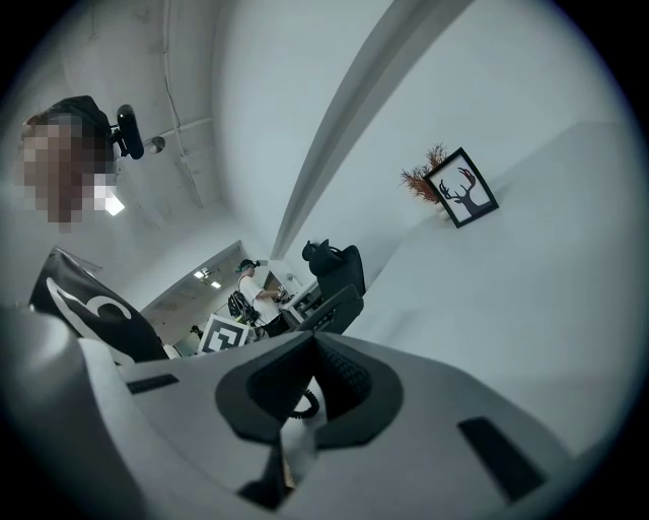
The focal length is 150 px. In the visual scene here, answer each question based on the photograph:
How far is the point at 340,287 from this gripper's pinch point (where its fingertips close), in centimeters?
77.4

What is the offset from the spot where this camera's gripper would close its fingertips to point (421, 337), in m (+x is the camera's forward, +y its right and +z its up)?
(0.110, 0.174, -0.081)

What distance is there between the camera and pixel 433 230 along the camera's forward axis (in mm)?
536

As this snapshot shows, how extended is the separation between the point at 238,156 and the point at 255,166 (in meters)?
0.338

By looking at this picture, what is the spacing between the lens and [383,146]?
2.074ft

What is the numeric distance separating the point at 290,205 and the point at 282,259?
1.406 meters

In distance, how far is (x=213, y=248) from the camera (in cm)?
227.3

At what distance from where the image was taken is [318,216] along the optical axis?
4.218 feet

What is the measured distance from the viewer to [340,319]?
0.257 metres

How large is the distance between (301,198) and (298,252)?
0.833 metres

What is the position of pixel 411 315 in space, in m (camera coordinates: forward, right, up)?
(0.281, 0.184, -0.117)

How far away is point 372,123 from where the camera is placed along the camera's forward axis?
1.931 ft

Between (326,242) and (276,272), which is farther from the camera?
(276,272)

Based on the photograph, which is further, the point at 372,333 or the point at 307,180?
the point at 307,180

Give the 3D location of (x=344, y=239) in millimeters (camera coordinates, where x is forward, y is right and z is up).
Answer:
(1226, 176, 158)

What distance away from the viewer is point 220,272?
420.5cm

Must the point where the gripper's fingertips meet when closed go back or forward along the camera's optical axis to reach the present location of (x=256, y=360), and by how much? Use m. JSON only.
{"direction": "back", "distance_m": 0.041}

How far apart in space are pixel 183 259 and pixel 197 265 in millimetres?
293

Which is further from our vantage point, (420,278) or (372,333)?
(420,278)

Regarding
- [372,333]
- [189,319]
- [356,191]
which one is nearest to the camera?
[372,333]

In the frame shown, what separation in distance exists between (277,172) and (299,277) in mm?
1703

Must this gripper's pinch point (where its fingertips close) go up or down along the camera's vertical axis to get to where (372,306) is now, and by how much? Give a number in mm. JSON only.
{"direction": "down", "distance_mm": 89}

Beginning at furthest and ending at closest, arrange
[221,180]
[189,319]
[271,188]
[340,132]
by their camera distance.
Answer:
[189,319]
[221,180]
[271,188]
[340,132]

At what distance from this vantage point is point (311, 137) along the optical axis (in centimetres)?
70.5

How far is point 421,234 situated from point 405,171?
0.323 m

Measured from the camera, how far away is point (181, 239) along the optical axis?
2.086 metres

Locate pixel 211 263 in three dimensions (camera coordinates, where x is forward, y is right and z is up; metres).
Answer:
(2.369, -1.963, -0.086)
